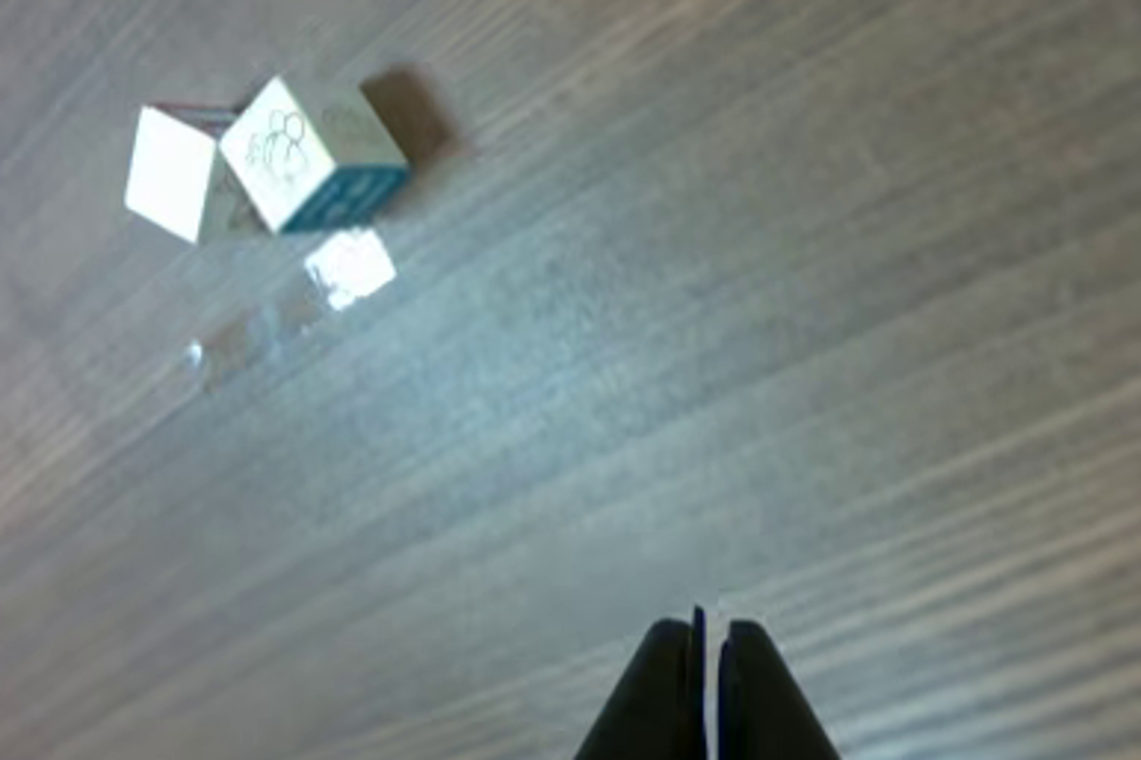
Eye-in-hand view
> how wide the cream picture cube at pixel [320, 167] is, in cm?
4.0 cm wide.
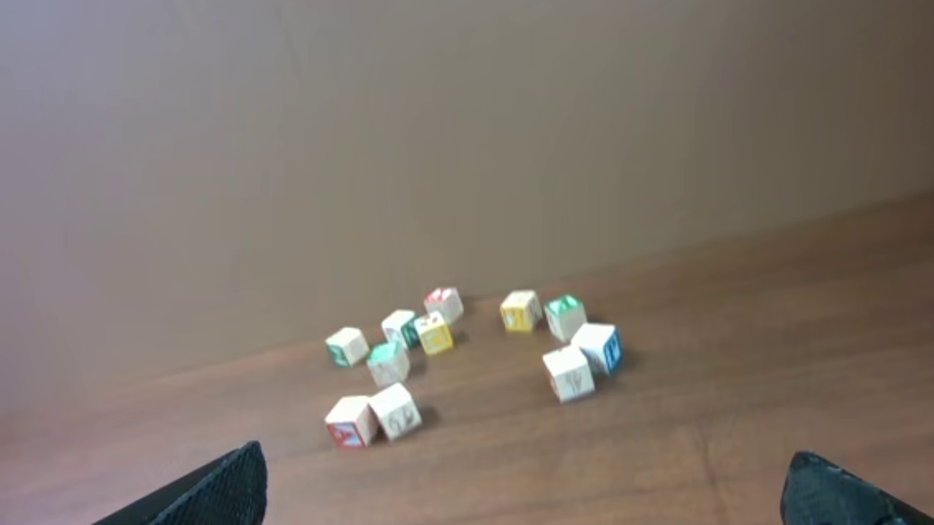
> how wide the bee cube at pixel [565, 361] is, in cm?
3.3 cm wide.
